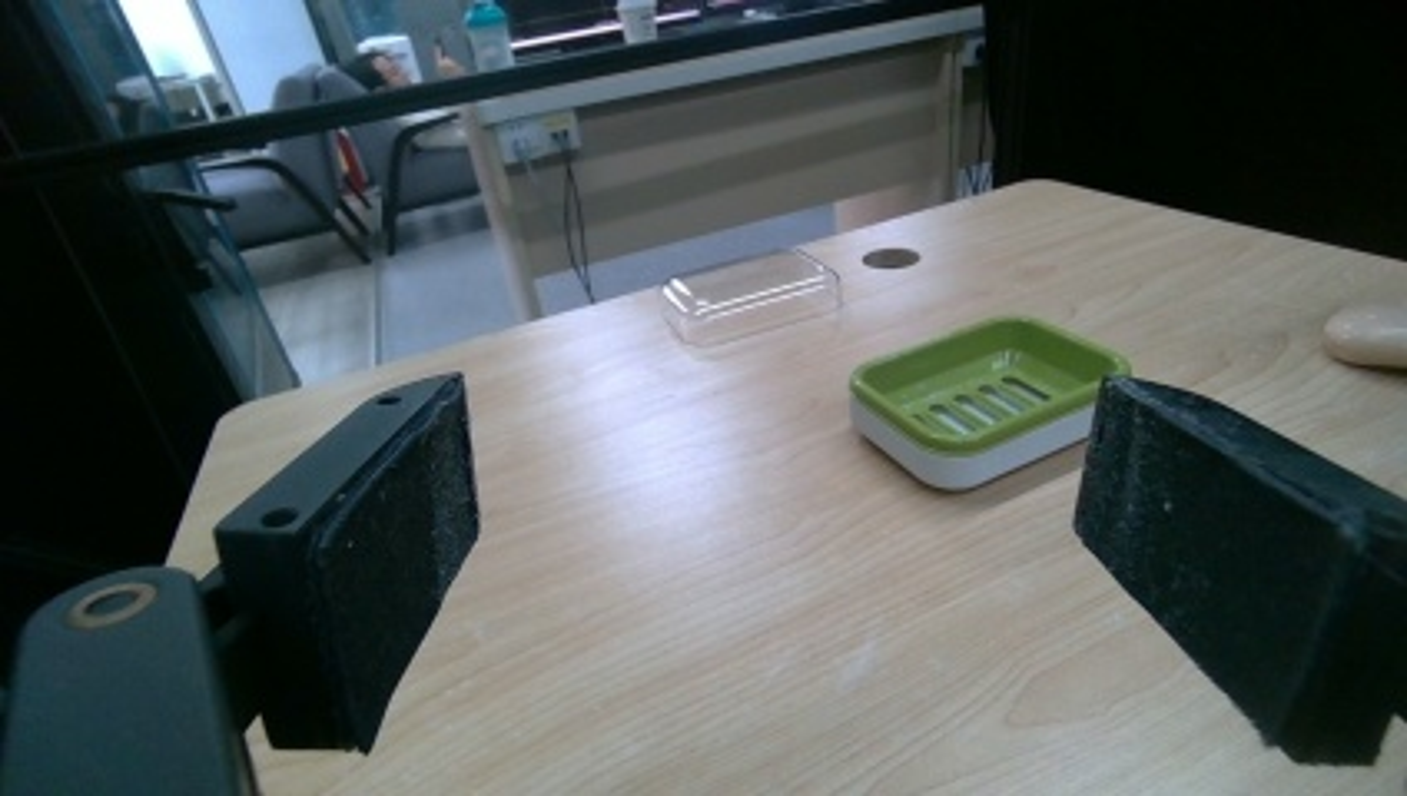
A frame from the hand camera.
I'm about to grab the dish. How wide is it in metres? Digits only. 0.136
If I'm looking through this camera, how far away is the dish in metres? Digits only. 0.402
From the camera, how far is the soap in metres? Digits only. 0.391
